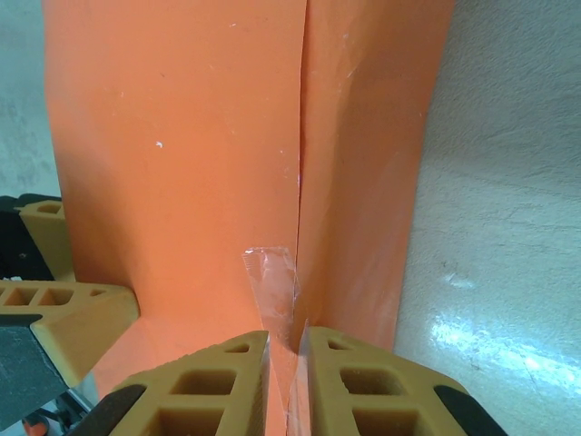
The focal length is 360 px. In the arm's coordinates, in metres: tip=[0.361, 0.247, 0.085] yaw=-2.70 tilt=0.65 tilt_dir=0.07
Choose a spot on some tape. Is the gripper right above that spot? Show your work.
Tape: at (270, 289)
Where the gripper would land: (296, 340)
Error right in the image ≈ -0.009 m
Error up in the image ≈ 0.012 m
Image right, in the arm's axes = (cos(yaw), sin(yaw)) = (cos(-2.70), sin(-2.70)) = (-0.904, -0.427)
Image up, in the arm's axes = (-sin(yaw), cos(yaw)) = (0.427, -0.904)
Move = error right × image right + error up × image up = -0.009 × (-0.904, -0.427) + 0.012 × (0.427, -0.904) = (0.013, -0.007) m
New position = tip + move = (0.361, 0.247) + (0.013, -0.007) = (0.374, 0.240) m
Length of the move = √(0.013² + (-0.007)²) = 0.015 m
Lined up (within 0.02 m)? 0.015 < 0.02, so yes
